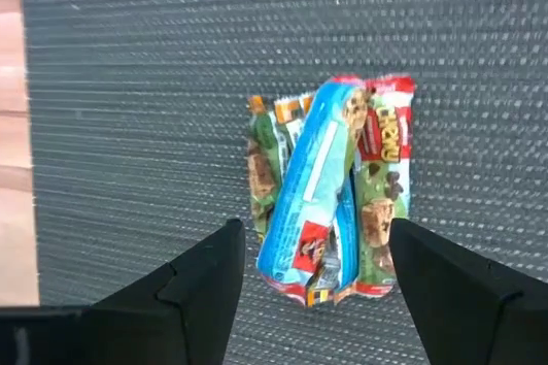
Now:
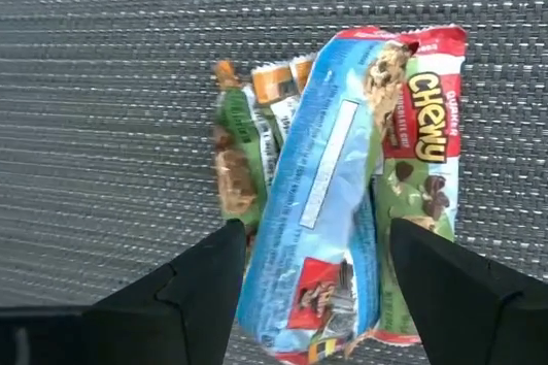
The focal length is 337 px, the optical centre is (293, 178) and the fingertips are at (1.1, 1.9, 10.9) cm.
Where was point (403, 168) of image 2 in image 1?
[373, 167]
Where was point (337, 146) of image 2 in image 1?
[326, 149]
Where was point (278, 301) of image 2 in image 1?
[287, 249]
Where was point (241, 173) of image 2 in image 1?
[265, 169]
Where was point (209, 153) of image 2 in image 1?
[242, 157]
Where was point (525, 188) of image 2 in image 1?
[460, 183]
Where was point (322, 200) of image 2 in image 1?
[316, 183]
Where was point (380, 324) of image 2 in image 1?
[358, 277]
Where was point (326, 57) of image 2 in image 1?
[321, 94]
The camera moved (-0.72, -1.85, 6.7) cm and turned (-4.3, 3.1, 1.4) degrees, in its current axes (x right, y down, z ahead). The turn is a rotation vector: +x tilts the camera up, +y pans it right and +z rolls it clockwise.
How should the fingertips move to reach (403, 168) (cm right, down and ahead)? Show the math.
In image 1: (373, 167)
Lens distortion: small
With the camera's turn undone = (373, 167) rotated by (4.3, -3.1, -1.4) degrees = (354, 140)
Parallax in x = 354 - 403 = -49 px
Pixels from centre = 354 - 293 = 61 px
Depth = (focal length * move right - pixels from centre * move ahead) / parallax = (337 * (-0.72) - 61 * 6.7) / (-49) = (-242.64 - 408.7) / (-49) = -651.34 / (-49) = 13.3 cm
Right of the camera = (x - centre x) * depth / focal length = (403 - 293) * 13.3 / 337 = 4.3 cm
Down from the camera = (y - centre y) * depth / focal length = (168 - 178) * 13.3 / 337 = -0.4 cm
Offset = (right, down, depth) - fingertips = (4.3, -0.4, 13.3) - (1.1, 1.9, 10.9) = (3.2, -2.3, 2.4) cm
Between the fingers? no
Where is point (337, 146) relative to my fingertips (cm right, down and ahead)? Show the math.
In image 1: (326, 149)
Lens distortion: small
With the camera's turn undone = (326, 149) rotated by (4.3, -3.1, -1.4) degrees = (307, 123)
Parallax in x = 307 - 337 = -30 px
Pixels from centre = 307 - 293 = 14 px
Depth = (focal length * move right - pixels from centre * move ahead) / parallax = (337 * (-0.72) - 14 * 6.7) / (-30) = (-242.64 - 93.8) / (-30) = -336.44 / (-30) = 11.2 cm
Right of the camera = (x - centre x) * depth / focal length = (337 - 293) * 11.2 / 337 = 1.5 cm
Down from the camera = (y - centre y) * depth / focal length = (146 - 178) * 11.2 / 337 = -1.1 cm
Offset = (right, down, depth) - fingertips = (1.5, -1.1, 11.2) - (1.1, 1.9, 10.9) = (0.4, -3.0, 0.3) cm
Between the fingers? no
